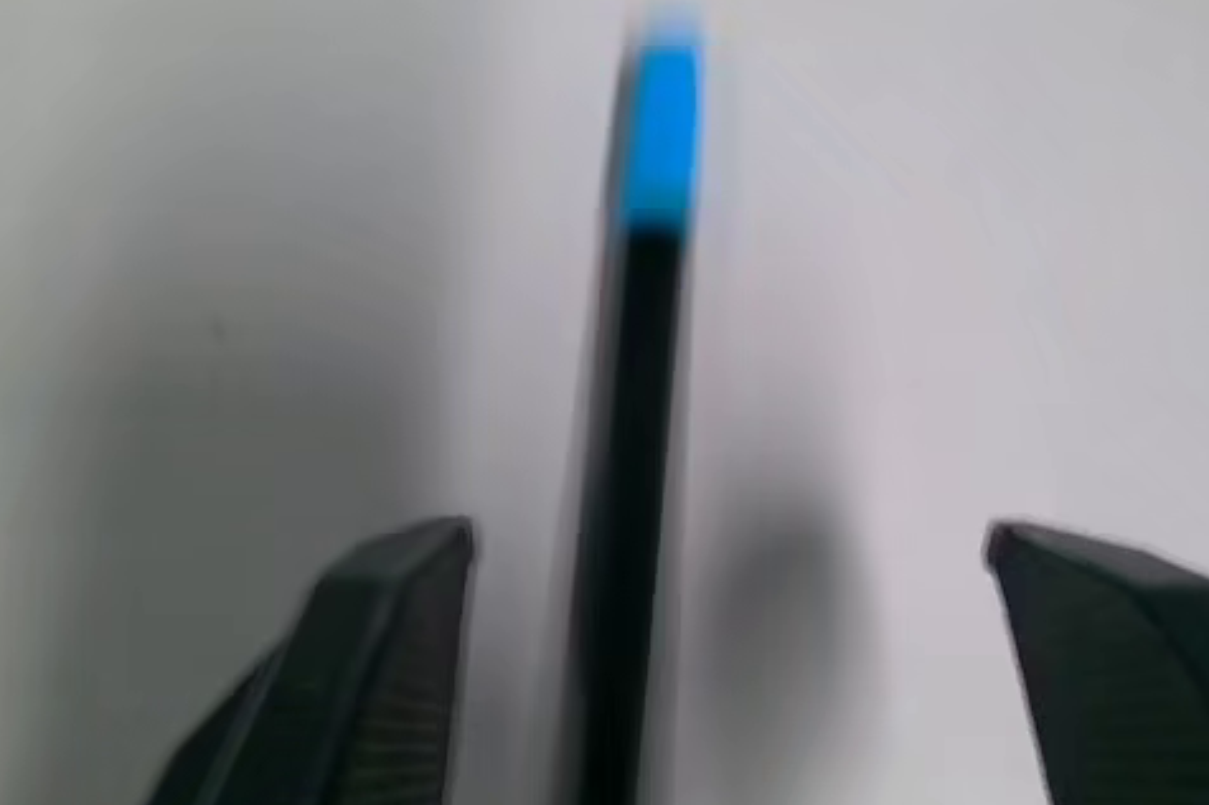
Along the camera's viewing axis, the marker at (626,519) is 5.2 in out.
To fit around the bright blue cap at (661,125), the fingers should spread 0.4 in.
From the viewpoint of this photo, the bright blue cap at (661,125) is 6.0 in away.
